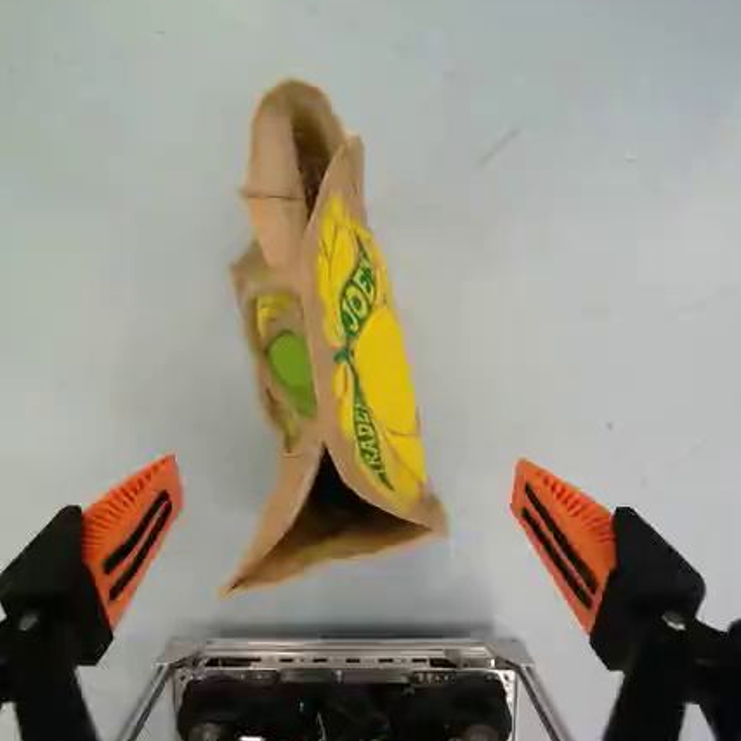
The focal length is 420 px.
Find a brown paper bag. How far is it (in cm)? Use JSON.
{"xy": [356, 417], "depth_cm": 41.6}
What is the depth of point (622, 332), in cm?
66.1
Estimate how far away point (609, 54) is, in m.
0.62
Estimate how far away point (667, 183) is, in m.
0.64
